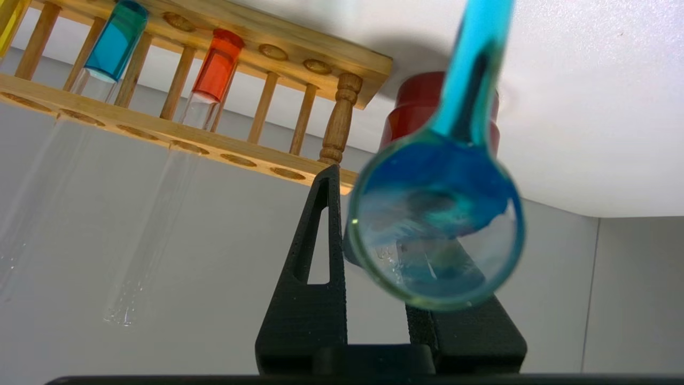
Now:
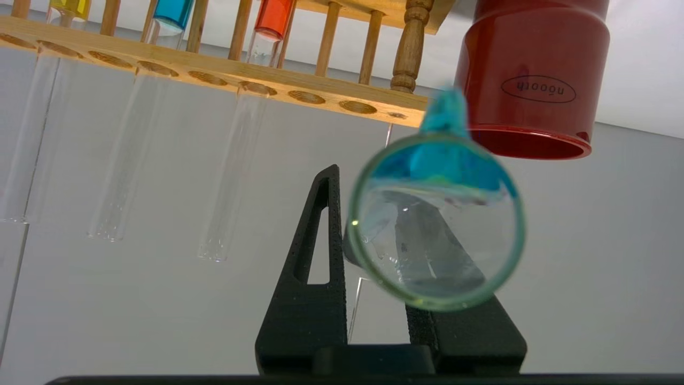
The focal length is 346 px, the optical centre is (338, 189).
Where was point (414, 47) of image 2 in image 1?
[342, 123]
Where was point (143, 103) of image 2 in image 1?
[60, 150]
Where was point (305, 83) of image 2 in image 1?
[237, 148]
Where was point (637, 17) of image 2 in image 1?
[520, 118]
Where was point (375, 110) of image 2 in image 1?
[303, 177]
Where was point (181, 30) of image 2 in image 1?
[114, 82]
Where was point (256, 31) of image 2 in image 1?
[193, 93]
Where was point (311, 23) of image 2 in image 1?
[249, 87]
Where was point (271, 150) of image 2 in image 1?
[199, 197]
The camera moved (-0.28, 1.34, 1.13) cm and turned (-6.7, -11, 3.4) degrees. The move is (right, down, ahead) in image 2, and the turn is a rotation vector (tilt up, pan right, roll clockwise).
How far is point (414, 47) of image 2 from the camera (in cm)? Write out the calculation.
Same point in image 1: (342, 123)
Lens distortion: small
Without the rotation = (342, 123) rotated by (6.7, 11, -3.4) degrees = (405, 76)
Shift in y = 76 - 47 = 29 px
Pixels from centre = 76 - 189 = -113 px
Depth = (focal length × move down - pixels from centre × move ahead) / shift = (346 × 1.34 - (-113) × 1.13) / 29 = (463.64 - (-127.69)) / 29 = 591.33 / 29 = 20.4 cm
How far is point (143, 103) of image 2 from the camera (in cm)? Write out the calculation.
Same point in image 1: (60, 150)
Lens distortion: small
Without the rotation = (60, 150) rotated by (6.7, 11, -3.4) degrees = (150, 129)
Shift in y = 129 - 103 = 26 px
Pixels from centre = 129 - 189 = -60 px
Depth = (focal length × move down - pixels from centre × move ahead) / shift = (346 × 1.34 - (-60) × 1.13) / 26 = (463.64 - (-67.8)) / 26 = 531.44 / 26 = 20.4 cm
